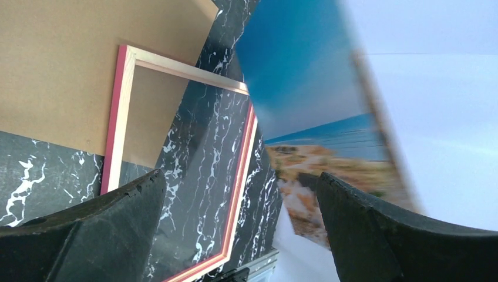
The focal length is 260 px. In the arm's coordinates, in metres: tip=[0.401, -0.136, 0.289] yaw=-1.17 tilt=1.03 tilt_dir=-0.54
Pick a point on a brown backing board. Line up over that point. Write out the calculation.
Brown backing board: at (63, 35)
Spot straight below the gripper: (62, 112)
Gap right in the image ≈ 0.018 m
Gap up in the image ≈ 0.085 m
Image right, in the arm's axes = (cos(yaw), sin(yaw)) = (cos(-1.17), sin(-1.17)) = (0.390, -0.921)
Image up, in the arm's axes = (-sin(yaw), cos(yaw)) = (0.921, 0.390)
Move = gap right × image right + gap up × image up = 0.018 × (0.390, -0.921) + 0.085 × (0.921, 0.390) = (0.085, 0.017) m
New position = tip + move = (0.401, -0.136) + (0.085, 0.017) = (0.486, -0.119) m
Distance to move = √(0.085² + 0.017²) = 0.087 m
Lined up before the move (within 0.02 m)? 0.087 ≥ 0.02, so no
